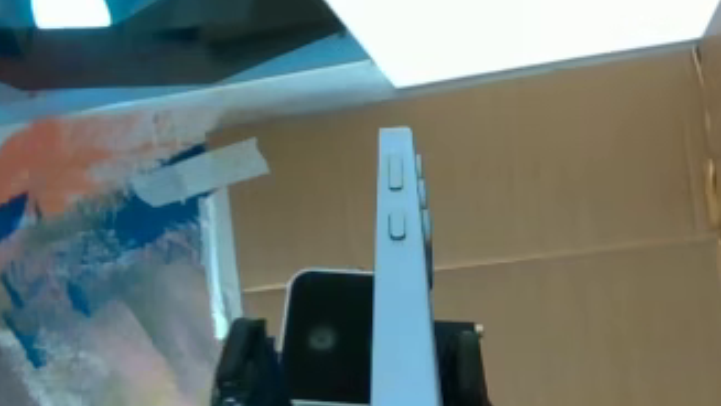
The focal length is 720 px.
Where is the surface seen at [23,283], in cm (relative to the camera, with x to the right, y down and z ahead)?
(-46.7, 11.3, 100.5)

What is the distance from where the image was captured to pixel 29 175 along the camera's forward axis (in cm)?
101.8

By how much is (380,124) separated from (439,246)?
0.545 ft

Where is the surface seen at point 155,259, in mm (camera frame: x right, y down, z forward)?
(-269, 76, 953)

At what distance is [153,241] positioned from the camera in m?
0.96

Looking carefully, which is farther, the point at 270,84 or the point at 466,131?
the point at 270,84

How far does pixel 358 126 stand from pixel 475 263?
22.2 cm

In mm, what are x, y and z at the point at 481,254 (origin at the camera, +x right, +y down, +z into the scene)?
(143, 61, 832)

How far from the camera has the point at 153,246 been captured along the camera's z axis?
956 millimetres

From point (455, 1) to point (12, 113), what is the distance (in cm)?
67.9

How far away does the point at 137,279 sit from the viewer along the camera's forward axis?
0.96 m

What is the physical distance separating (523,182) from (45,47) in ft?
2.08

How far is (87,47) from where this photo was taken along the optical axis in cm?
95.9

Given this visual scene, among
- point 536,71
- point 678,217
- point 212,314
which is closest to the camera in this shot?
point 678,217

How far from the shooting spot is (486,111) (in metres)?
0.85

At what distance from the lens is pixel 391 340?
9.9cm

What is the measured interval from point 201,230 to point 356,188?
0.21m

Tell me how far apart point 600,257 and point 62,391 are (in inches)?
28.63

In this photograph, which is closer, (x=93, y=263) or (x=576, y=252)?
(x=576, y=252)

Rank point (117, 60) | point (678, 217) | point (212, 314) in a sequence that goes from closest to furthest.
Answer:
point (678, 217) → point (212, 314) → point (117, 60)

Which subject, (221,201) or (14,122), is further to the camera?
(14,122)

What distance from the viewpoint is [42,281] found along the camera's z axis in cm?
99.6

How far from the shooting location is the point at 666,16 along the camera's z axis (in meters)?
0.72
